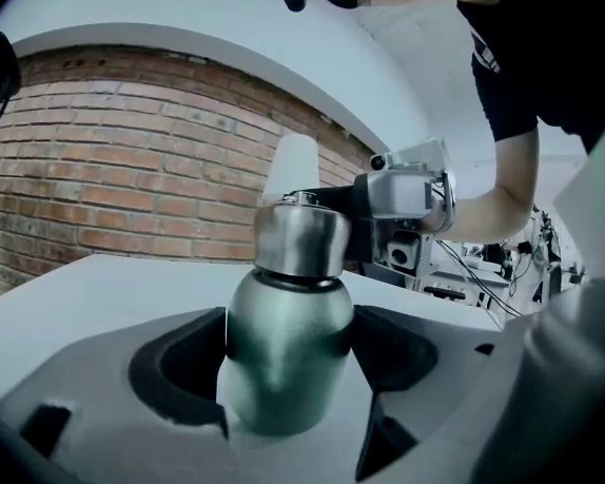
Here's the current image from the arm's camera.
camera-to-point at <319, 262> distance ... 7.4 centimeters
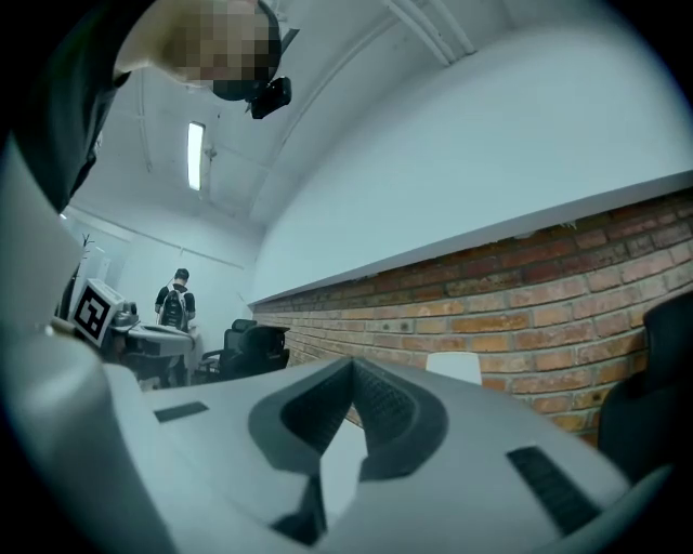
camera-to-point at <349, 144> distance ... 114.8 centimeters
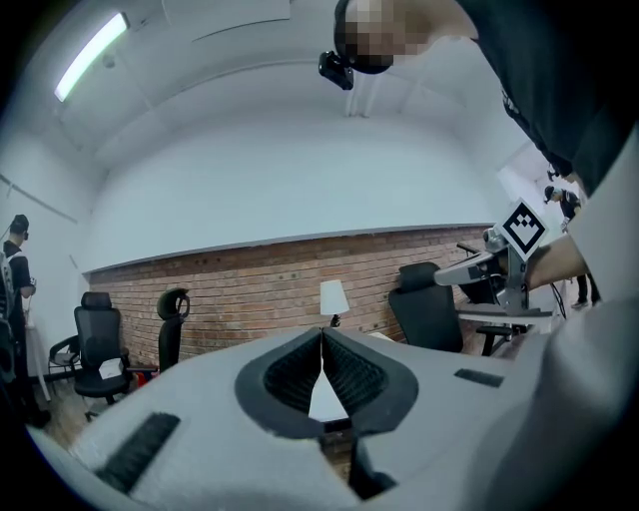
camera-to-point at <325, 251> distance ... 103.0 centimeters
